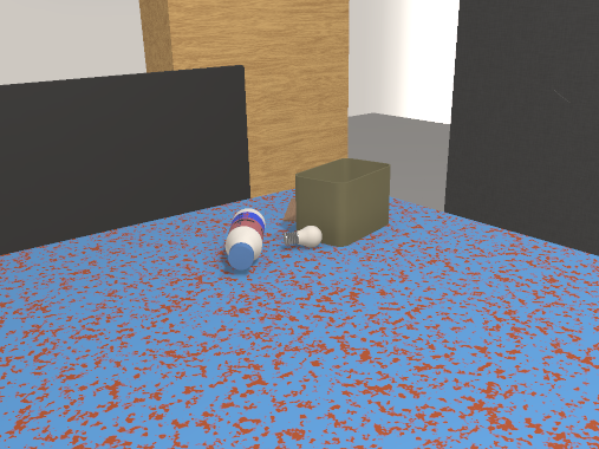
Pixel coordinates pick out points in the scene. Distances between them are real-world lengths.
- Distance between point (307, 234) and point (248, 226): 82 mm
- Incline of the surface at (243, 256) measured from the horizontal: 90 deg
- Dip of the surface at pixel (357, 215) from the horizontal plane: 90 deg
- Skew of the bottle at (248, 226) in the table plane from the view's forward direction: 0 deg
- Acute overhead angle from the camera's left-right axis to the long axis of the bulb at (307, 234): 13 deg
